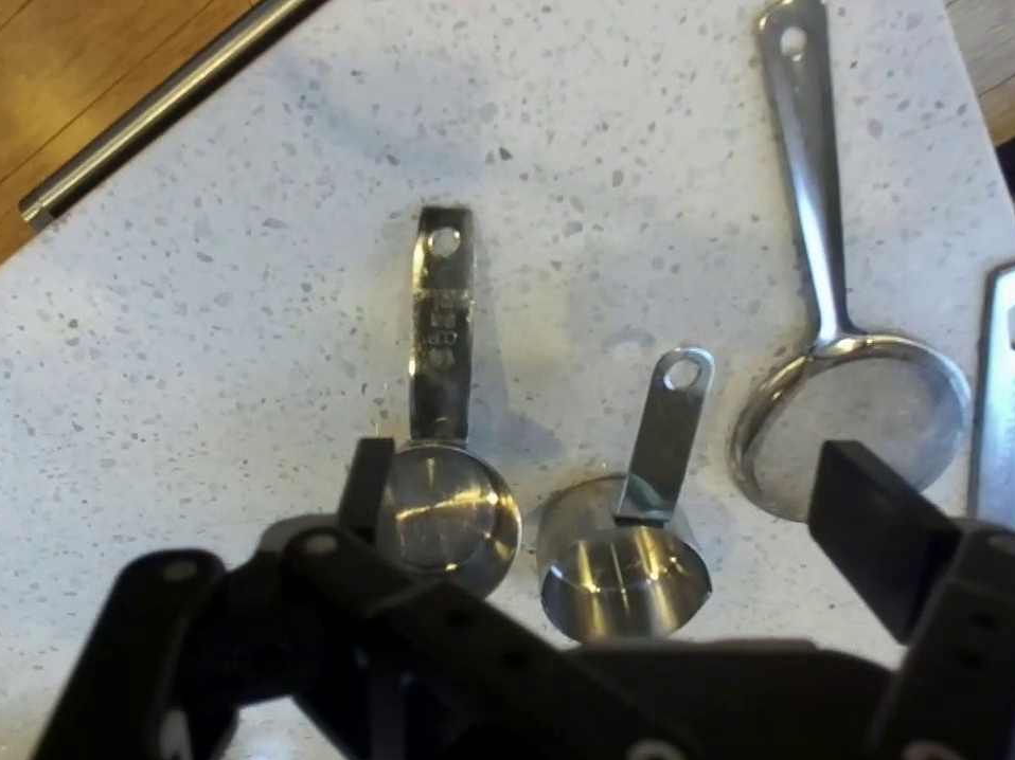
Starting at the middle of the photo, does the path to the handle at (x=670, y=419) head away from or towards the left border?
(A) towards
(B) away from
Answer: B
Which half, bottom or top, does the handle occupy after the frame is given a three-quarter turn anticlockwise?
(A) top
(B) bottom
Answer: B
